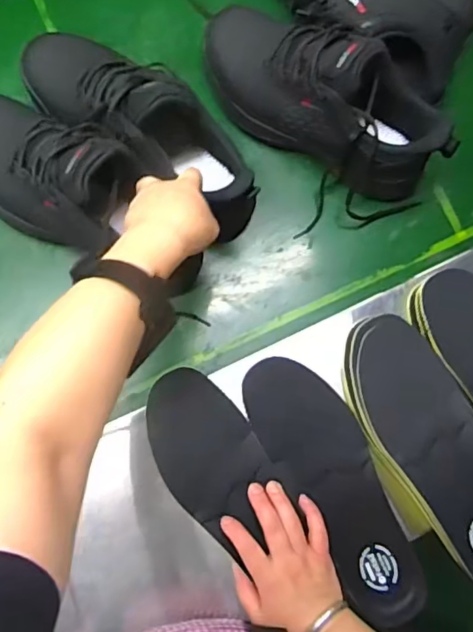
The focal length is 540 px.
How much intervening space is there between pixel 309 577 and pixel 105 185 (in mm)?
398

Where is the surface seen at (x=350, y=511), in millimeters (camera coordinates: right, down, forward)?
(111, 190, 522)

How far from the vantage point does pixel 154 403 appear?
52.1 centimetres

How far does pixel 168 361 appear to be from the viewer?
2.048 feet

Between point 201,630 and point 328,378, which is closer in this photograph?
point 201,630

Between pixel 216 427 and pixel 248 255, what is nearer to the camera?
pixel 216 427

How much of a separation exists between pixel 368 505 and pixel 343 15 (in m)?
0.501

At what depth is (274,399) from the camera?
53.8 centimetres

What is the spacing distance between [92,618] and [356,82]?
1.952ft

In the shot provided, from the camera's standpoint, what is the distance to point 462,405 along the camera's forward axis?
0.517 meters

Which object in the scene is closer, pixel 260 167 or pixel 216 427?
pixel 216 427

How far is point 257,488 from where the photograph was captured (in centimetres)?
50.9

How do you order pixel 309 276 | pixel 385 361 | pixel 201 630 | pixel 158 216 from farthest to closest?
pixel 309 276 → pixel 385 361 → pixel 201 630 → pixel 158 216

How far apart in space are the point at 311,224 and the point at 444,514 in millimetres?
325

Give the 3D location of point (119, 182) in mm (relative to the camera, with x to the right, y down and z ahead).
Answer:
(-107, -121, 496)

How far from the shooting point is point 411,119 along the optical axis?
55.1 cm

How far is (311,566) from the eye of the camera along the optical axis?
483mm

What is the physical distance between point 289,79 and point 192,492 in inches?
16.21

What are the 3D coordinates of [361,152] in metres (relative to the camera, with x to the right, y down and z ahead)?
(0.125, -0.163, 0.540)

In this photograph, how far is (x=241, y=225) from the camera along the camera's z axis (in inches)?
23.60

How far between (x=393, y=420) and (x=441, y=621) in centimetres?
121.9

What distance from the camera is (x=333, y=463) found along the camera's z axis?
0.529 meters

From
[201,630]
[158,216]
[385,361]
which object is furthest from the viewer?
[385,361]
